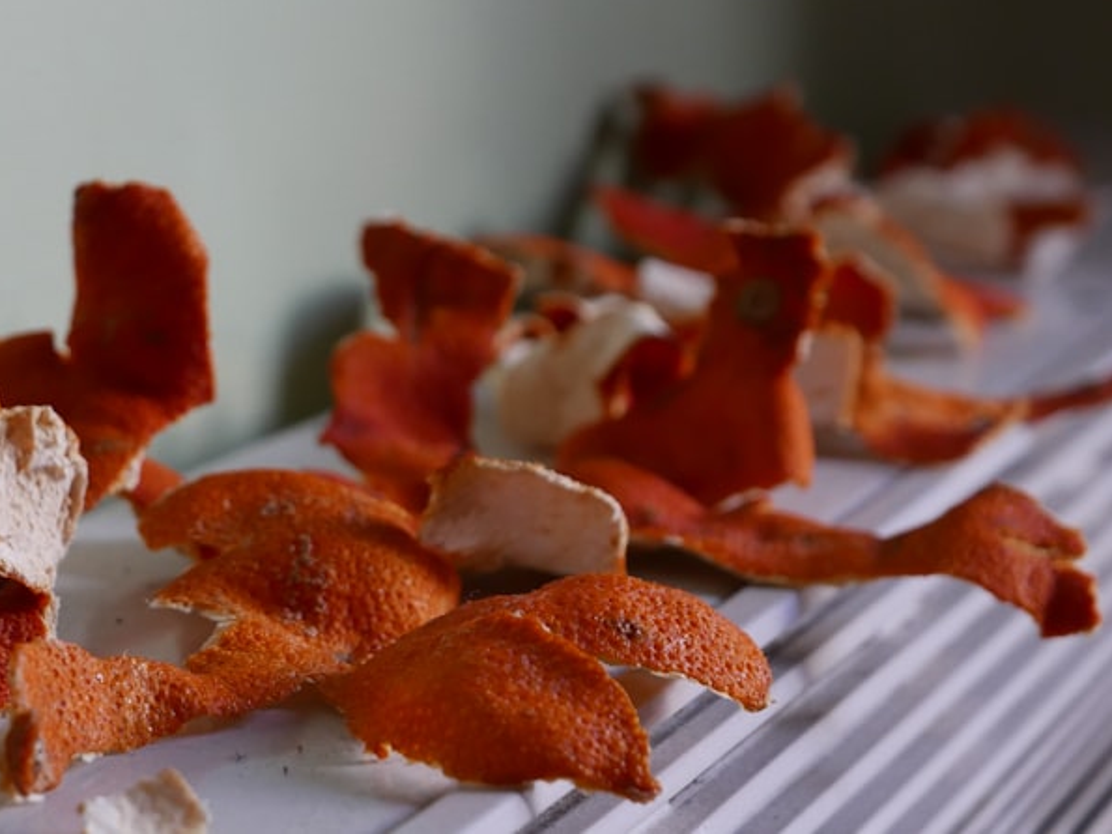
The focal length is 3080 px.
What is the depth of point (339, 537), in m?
0.380
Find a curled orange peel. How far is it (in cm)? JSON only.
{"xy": [851, 556], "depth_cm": 40.4}
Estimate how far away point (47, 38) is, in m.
0.429
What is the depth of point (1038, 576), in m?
0.388
